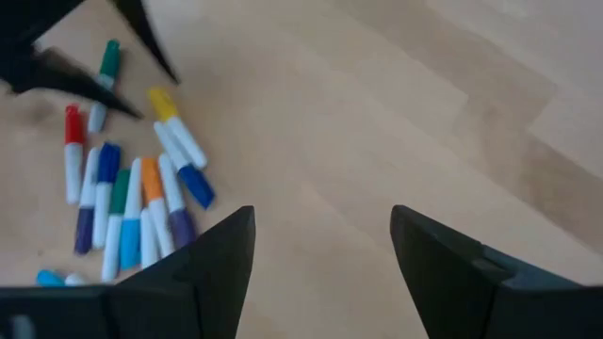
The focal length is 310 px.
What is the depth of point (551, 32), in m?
0.25
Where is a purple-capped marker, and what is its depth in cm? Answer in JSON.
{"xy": [181, 222], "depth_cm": 23.5}
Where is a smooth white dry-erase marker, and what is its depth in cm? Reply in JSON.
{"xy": [109, 151], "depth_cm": 25.5}
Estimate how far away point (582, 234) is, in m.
0.21
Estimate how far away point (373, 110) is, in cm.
25.0
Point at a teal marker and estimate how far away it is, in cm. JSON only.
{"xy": [109, 67], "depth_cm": 27.3}
